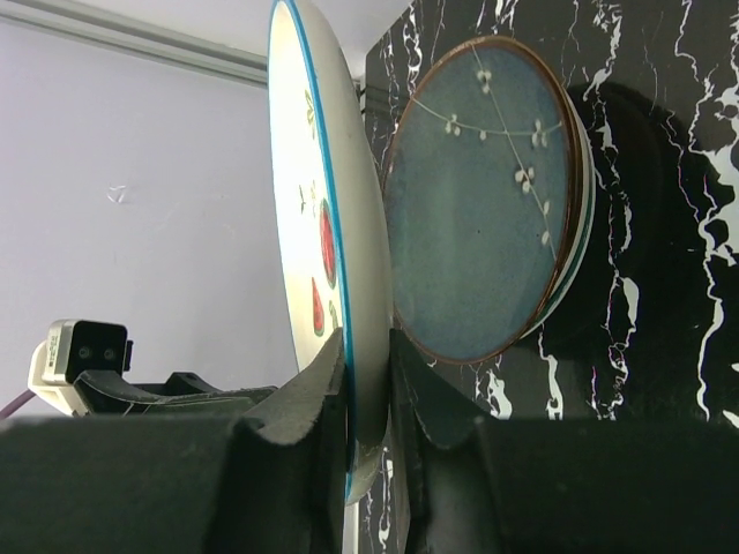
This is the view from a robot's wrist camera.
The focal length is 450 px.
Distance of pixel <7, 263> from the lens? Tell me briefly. Roughly 46.6 cm.
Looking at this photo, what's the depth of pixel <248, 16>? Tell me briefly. It's 52.0 cm away.
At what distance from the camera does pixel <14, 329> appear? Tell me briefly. Depth: 46.5 cm.
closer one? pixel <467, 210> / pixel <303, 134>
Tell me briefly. pixel <303, 134>
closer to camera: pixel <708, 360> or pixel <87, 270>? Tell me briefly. That would be pixel <708, 360>.
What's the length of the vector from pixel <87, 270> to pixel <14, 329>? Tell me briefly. About 8.9 cm, straight-line.
